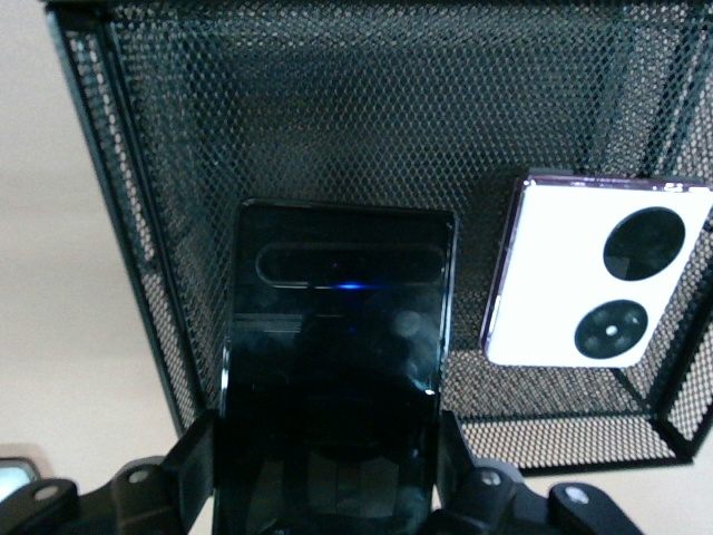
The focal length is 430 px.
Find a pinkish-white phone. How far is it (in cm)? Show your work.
Pixel: (597, 279)
Endpoints: (496, 267), (680, 278)
Size in pixels = √((680 - 496)² + (278 - 267)²) = 184 px
Real size ≈ 7.5 cm
Depth = focal length · real size / size in pixels = 430 · 7.5 / 184 = 17.5 cm
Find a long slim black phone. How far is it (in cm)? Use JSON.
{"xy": [334, 368], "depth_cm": 14.4}
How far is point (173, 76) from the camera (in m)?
0.15
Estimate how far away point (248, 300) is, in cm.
14.1
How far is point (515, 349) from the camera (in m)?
0.19
